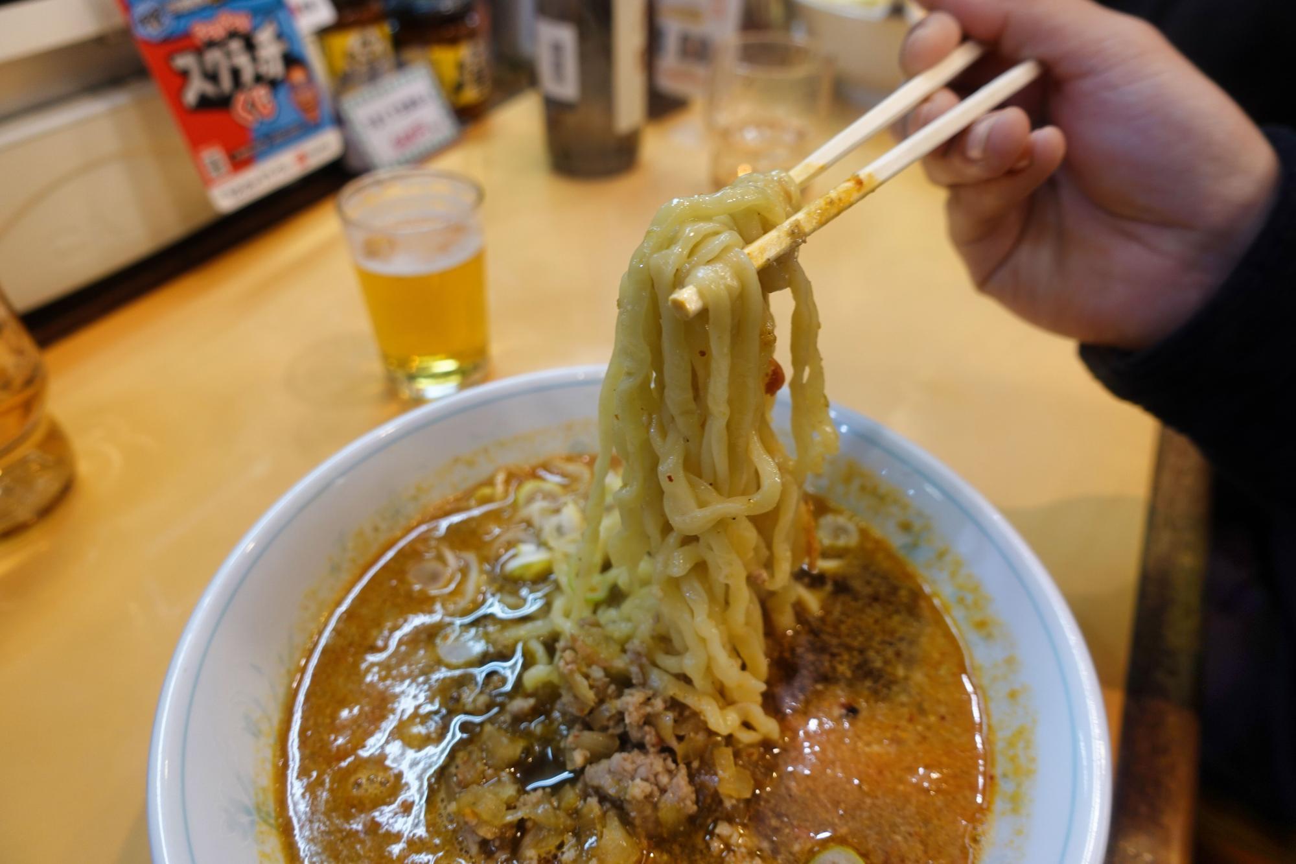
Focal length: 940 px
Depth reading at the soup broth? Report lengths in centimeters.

24

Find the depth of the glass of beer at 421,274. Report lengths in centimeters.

32

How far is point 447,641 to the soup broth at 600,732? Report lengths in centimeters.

5

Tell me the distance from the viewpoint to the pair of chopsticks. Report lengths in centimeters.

23

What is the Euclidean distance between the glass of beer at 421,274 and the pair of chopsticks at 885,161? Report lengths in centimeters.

16

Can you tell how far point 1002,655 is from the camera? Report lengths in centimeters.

24

